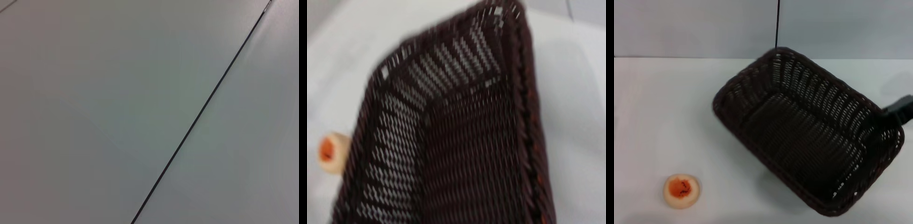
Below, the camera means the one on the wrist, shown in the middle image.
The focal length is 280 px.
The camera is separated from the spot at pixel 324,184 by 44.4 cm.
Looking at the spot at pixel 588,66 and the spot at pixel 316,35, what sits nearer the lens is the spot at pixel 588,66.
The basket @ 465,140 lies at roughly 35.2 cm from the camera.
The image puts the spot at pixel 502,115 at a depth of 34.7 cm.
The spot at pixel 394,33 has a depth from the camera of 58.0 cm.
